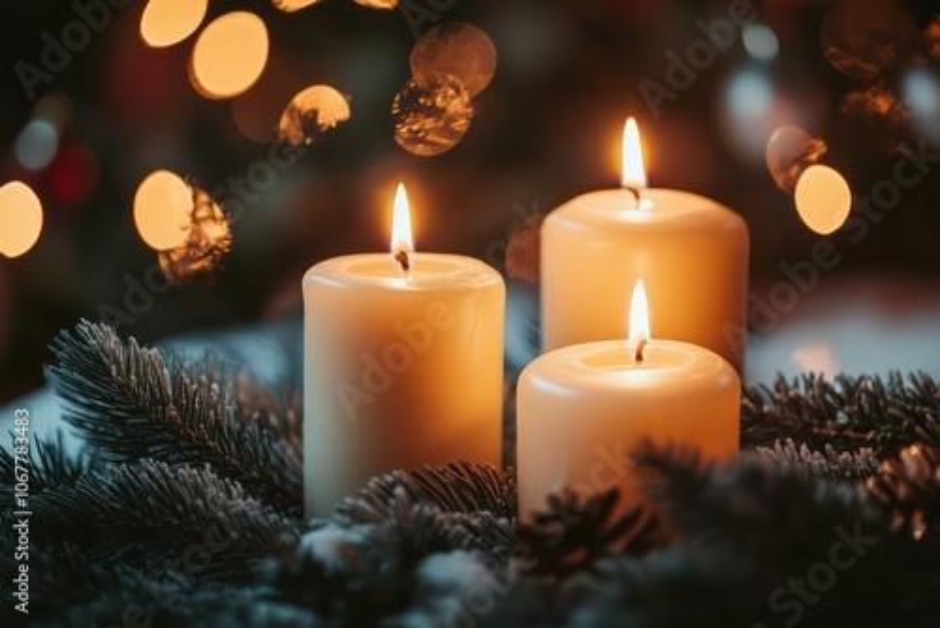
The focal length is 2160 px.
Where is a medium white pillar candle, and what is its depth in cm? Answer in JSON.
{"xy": [397, 367], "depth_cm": 75.7}
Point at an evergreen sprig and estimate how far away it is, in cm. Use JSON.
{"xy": [164, 521], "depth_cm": 71.5}
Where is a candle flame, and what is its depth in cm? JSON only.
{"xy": [401, 230], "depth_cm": 80.5}
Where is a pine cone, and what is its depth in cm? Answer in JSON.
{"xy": [583, 533], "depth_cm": 64.7}
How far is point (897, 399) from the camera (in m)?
0.799
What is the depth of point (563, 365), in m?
0.722
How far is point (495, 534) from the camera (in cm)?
69.3
